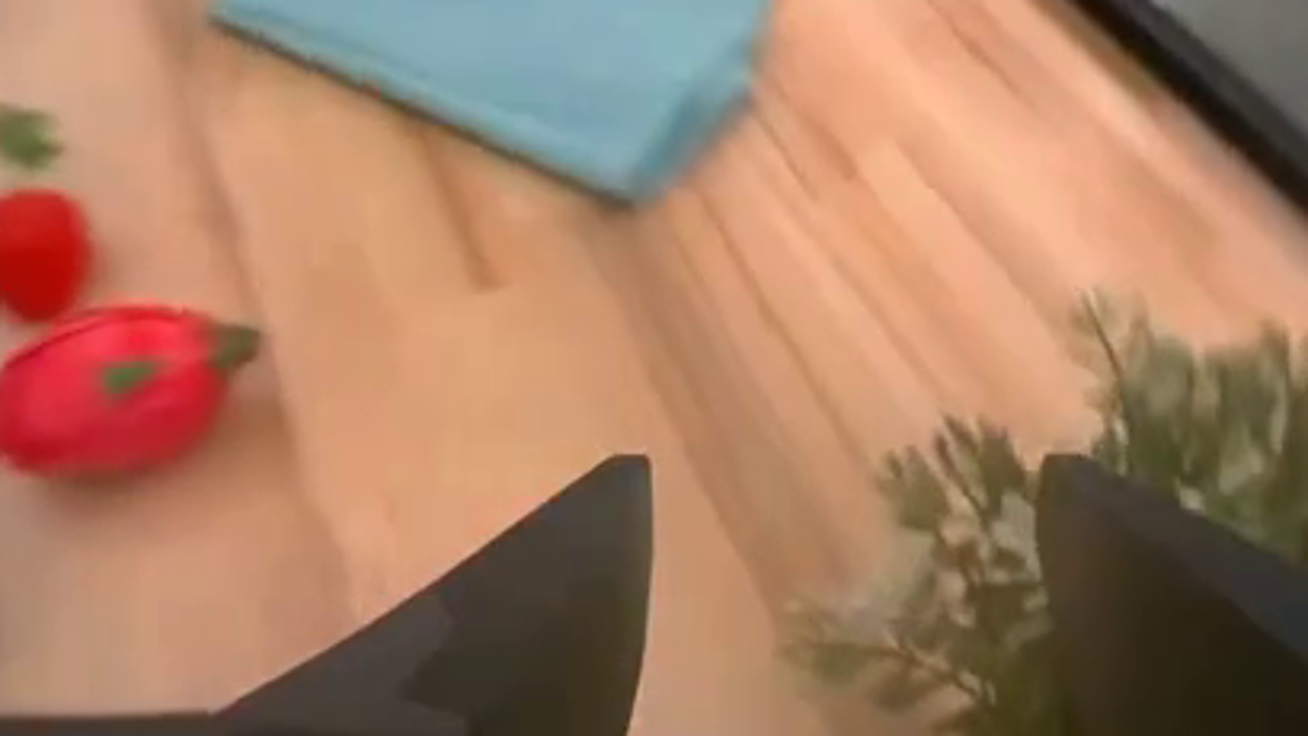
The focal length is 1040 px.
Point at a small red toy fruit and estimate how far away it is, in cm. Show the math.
Position in the image: (107, 395)
Edge pixels: (121, 308), (121, 472)
Apparent size = 472 - 308 = 164 px
Physical size ≈ 4.8 cm
Distance = focal length × physical size / apparent size = 1040 × 4.8 / 164 = 30.4 cm
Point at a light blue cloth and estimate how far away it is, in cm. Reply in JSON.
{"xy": [554, 33], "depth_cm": 45.1}
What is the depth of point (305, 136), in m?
0.419
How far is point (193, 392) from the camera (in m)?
0.306
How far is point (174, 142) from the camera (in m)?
0.411
